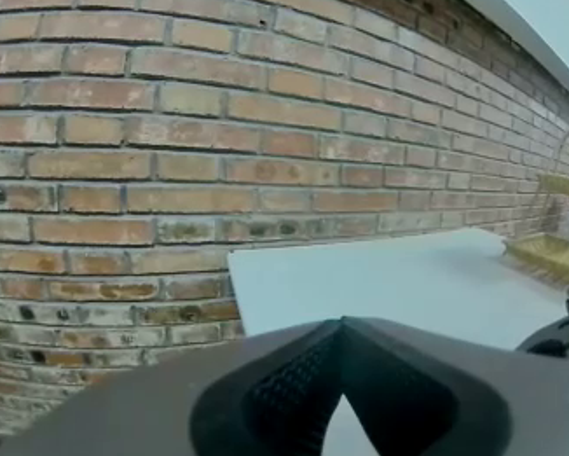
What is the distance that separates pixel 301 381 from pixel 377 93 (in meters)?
0.595

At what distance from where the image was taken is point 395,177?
0.602m

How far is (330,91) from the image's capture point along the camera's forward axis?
489 millimetres

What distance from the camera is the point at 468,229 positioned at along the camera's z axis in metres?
0.744

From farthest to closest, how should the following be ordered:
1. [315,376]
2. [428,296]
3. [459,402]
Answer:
[428,296]
[315,376]
[459,402]

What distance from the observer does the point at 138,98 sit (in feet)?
1.323

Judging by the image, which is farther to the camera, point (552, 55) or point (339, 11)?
point (552, 55)

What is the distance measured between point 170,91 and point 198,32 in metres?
0.117

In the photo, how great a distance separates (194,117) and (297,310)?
35.9cm

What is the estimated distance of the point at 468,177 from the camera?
0.692m

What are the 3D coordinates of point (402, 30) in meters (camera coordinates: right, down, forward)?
(0.268, -0.473, 0.482)

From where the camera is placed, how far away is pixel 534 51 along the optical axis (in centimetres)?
54.8

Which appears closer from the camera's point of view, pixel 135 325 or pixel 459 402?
pixel 459 402

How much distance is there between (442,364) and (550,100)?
4.939 feet

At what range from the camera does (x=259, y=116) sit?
0.469 m

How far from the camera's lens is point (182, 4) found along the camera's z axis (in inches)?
14.35

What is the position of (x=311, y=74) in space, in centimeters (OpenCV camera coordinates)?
(4.5, -30.4, 46.7)

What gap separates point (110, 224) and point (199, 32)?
37.3 centimetres

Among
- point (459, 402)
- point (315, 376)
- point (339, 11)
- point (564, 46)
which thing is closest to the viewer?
point (459, 402)

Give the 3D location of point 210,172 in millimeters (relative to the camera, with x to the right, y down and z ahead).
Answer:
(-137, -99, 479)

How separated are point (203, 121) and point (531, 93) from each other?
3.998 ft

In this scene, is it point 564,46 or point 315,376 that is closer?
point 315,376

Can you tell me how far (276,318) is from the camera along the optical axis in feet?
1.099
